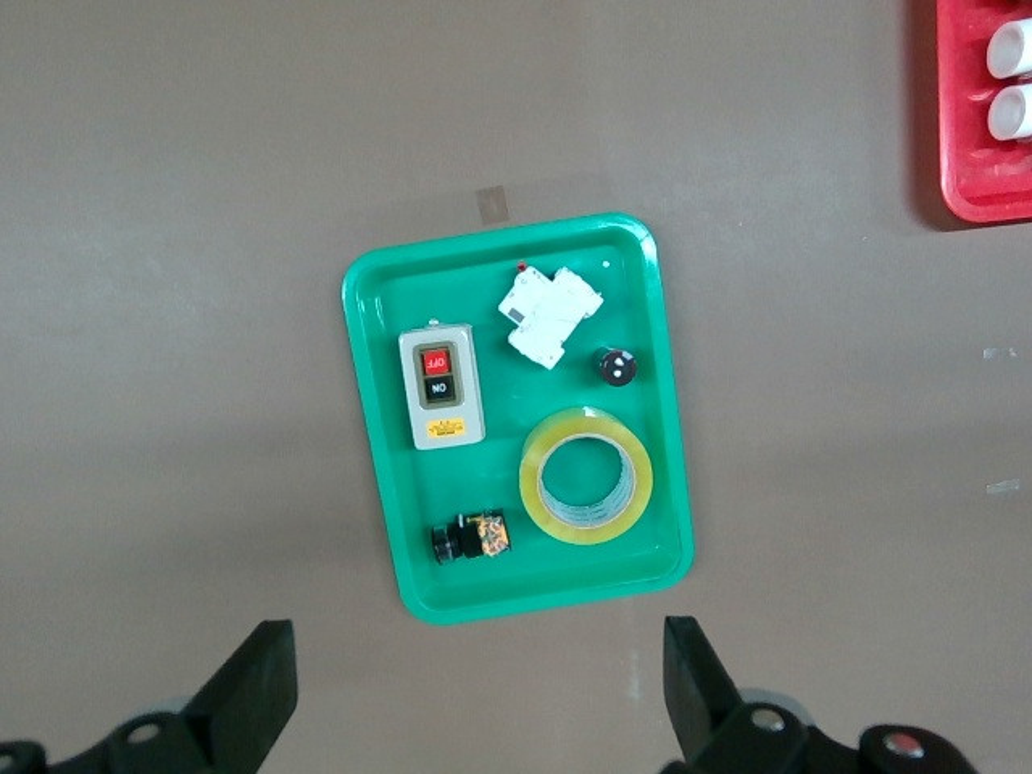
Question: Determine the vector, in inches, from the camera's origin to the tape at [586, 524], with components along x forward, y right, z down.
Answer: (20.9, 2.2, 4.4)

